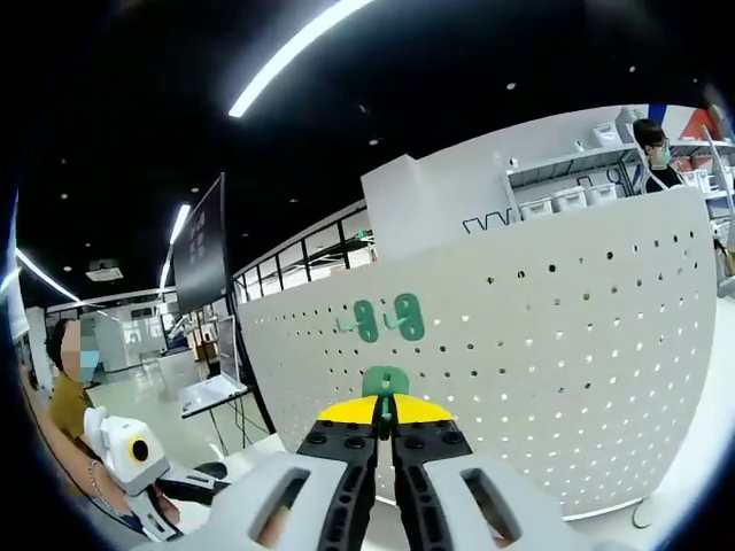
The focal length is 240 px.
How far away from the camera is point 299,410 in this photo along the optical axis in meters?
0.359

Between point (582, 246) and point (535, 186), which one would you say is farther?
point (535, 186)

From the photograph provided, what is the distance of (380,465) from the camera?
10.63 inches

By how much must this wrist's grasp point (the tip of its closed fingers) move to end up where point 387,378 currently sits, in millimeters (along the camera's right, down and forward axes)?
(-8, -4, -4)

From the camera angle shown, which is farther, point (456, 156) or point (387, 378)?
point (456, 156)

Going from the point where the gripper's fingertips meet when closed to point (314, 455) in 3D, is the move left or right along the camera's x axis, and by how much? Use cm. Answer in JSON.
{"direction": "left", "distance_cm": 3.1}

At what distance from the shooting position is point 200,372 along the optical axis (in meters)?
3.051

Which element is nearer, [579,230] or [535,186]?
[579,230]

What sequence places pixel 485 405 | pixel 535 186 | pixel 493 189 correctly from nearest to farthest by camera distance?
pixel 485 405, pixel 535 186, pixel 493 189

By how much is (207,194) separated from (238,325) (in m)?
0.481

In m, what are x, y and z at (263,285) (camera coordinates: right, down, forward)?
(-2.809, 0.070, 5.344)

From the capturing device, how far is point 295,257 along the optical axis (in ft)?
15.594

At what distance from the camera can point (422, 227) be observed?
8.717 feet

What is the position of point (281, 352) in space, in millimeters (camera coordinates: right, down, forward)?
(-160, 114, 357)

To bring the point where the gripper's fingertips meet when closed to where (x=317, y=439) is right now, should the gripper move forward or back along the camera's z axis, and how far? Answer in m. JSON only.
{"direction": "back", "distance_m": 0.064}

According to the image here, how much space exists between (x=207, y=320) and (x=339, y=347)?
4.463 m

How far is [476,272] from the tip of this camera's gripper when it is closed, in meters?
0.106

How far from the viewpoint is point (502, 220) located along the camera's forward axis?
7.427 ft

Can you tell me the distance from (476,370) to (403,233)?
8.761ft

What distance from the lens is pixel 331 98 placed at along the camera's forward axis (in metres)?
1.754

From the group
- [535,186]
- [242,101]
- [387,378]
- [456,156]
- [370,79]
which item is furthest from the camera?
[456,156]

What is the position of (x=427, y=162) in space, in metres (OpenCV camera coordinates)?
(0.571, -1.466, 2.677)

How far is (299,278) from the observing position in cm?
481.5

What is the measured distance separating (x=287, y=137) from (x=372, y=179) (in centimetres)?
123.1

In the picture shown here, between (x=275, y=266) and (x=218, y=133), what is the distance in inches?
143.10

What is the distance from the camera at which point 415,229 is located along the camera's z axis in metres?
2.700

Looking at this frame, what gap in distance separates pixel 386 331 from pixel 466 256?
107 millimetres
